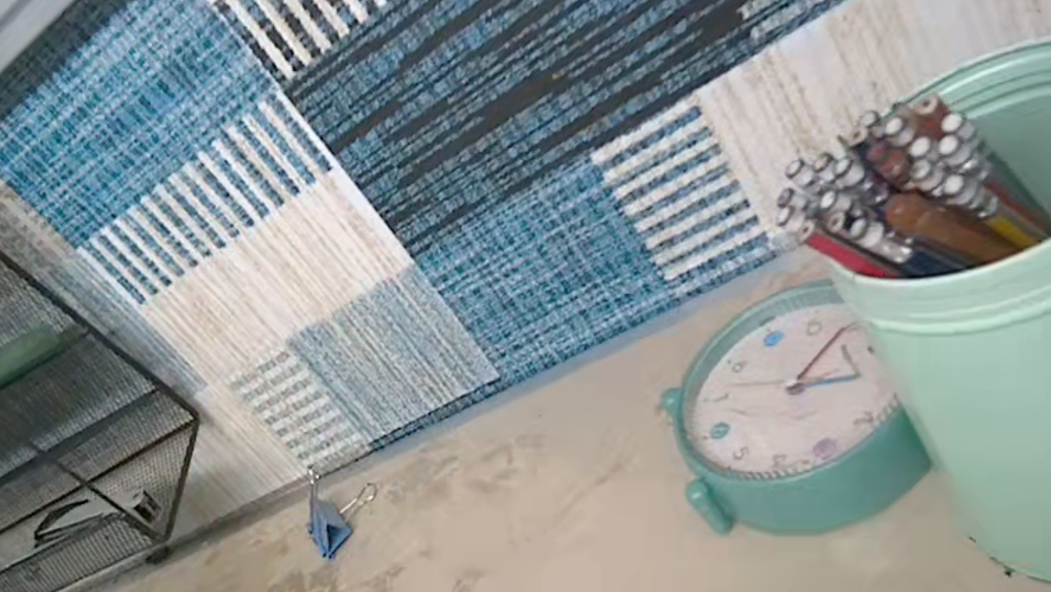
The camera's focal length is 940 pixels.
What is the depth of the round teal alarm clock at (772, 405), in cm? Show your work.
Real size ≈ 12.4 cm
Opposite edges: (730, 320), (833, 529)
Apparent size = √((833 − 730)² + (529 − 320)²) = 233 px
Depth = focal length × real size / apparent size = 940 × 12.4 / 233 = 50.0 cm
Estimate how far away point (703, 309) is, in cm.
59.5
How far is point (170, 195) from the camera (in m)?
0.67
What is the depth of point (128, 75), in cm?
61.0
